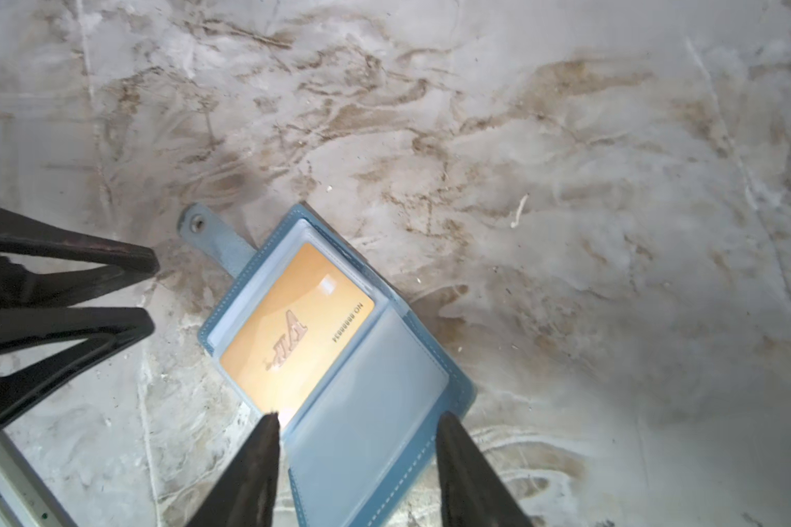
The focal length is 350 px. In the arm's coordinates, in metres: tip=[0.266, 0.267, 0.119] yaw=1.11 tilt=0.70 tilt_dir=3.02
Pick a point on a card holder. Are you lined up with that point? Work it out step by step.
Card holder: at (357, 436)
Going straight down, the gripper lands at: (393, 381)
Offset right in the image ≈ -0.017 m
Offset up in the image ≈ -0.023 m
Image right, in the arm's axes = (cos(yaw), sin(yaw)) = (cos(1.11), sin(1.11)) = (0.445, 0.896)
Image up, in the arm's axes = (-sin(yaw), cos(yaw)) = (-0.896, 0.445)
Move = offset right × image right + offset up × image up = -0.017 × (0.445, 0.896) + (-0.023) × (-0.896, 0.445) = (0.013, -0.025) m
Goal = tip + move = (0.266, 0.267) + (0.013, -0.025) = (0.279, 0.242) m
Length of the move = √(0.013² + (-0.025)²) = 0.028 m
Lined up (within 0.02 m)? 0.028 ≥ 0.02, so no
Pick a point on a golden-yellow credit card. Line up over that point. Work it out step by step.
Golden-yellow credit card: at (312, 311)
Going straight down, the gripper lands at: (393, 381)
Offset right in the image ≈ -0.049 m
Offset up in the image ≈ 0.028 m
Image right, in the arm's axes = (cos(yaw), sin(yaw)) = (cos(1.11), sin(1.11)) = (0.445, 0.896)
Image up, in the arm's axes = (-sin(yaw), cos(yaw)) = (-0.896, 0.445)
Move = offset right × image right + offset up × image up = -0.049 × (0.445, 0.896) + 0.028 × (-0.896, 0.445) = (-0.047, -0.031) m
Goal = tip + move = (0.266, 0.267) + (-0.047, -0.031) = (0.219, 0.236) m
Length of the move = √((-0.047)² + (-0.031)²) = 0.056 m
Already lined up (within 0.02 m)? 0.056 ≥ 0.02, so no
